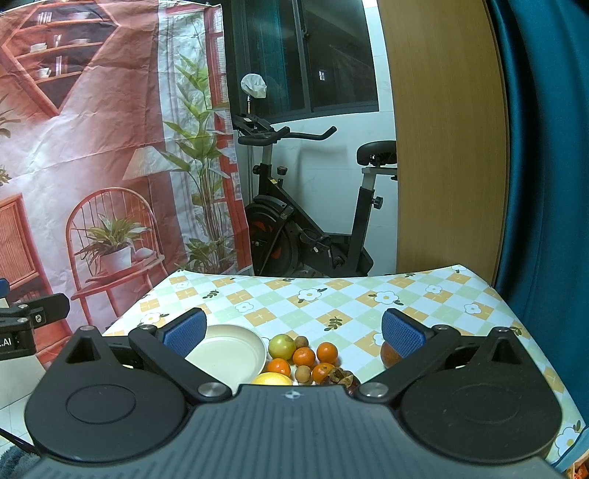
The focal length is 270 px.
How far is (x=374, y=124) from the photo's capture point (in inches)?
49.36

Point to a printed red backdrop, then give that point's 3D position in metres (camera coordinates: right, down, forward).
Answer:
(91, 147), at (-0.756, -0.370, 0.789)

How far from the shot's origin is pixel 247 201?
1.703 m

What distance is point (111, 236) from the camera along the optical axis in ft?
3.048

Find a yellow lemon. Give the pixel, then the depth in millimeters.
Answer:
(271, 378), 351 millimeters

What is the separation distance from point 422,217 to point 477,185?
18.3 centimetres

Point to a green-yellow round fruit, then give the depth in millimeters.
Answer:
[282, 346], 434 millimeters

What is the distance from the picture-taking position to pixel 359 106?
1330 mm

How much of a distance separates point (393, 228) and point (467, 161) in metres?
0.833

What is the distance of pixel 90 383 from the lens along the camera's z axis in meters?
0.048

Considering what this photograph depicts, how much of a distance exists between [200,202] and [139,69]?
69.5 cm

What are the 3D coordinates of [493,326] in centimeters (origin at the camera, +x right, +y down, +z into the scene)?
(39.6, 15.9, 42.0)

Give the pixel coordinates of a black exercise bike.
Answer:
(306,228)

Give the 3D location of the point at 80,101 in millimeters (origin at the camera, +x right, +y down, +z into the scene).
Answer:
(-793, -540, 691)

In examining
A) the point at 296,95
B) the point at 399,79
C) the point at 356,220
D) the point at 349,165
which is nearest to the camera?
the point at 399,79

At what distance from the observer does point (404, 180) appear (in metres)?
0.699

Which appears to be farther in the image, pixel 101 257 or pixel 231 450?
pixel 101 257

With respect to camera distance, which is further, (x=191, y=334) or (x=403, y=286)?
(x=403, y=286)

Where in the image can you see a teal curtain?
(545, 147)

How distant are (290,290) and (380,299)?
0.220m

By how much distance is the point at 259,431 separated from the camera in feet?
0.144

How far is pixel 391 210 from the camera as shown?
1.362 m
